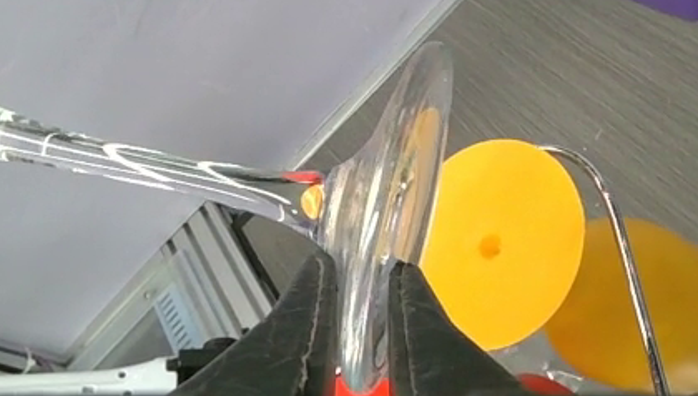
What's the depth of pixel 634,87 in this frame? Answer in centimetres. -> 62.1 centimetres
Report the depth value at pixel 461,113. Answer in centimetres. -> 72.1 centimetres
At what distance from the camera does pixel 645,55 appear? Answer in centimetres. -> 62.6 centimetres
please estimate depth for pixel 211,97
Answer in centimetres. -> 80.6 centimetres
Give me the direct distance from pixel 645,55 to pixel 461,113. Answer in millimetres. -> 183 millimetres
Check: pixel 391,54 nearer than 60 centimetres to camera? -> No
